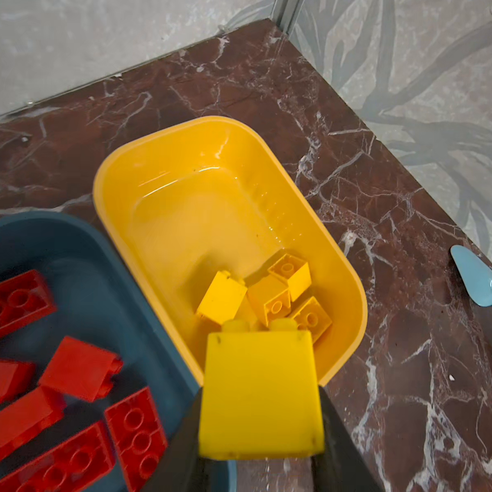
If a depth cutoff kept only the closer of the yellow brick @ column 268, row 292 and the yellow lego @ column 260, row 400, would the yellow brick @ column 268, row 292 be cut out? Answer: yes
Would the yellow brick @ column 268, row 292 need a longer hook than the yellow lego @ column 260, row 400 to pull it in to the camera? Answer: yes
